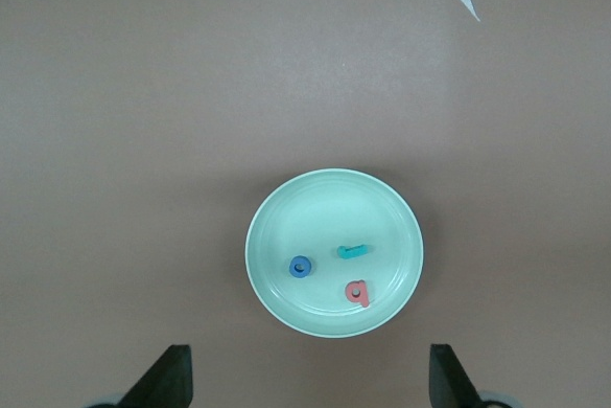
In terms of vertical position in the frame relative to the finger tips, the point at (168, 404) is further down.
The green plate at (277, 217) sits 30.1 centimetres from the gripper's fingertips.
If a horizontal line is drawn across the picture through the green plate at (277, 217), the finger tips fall below it.
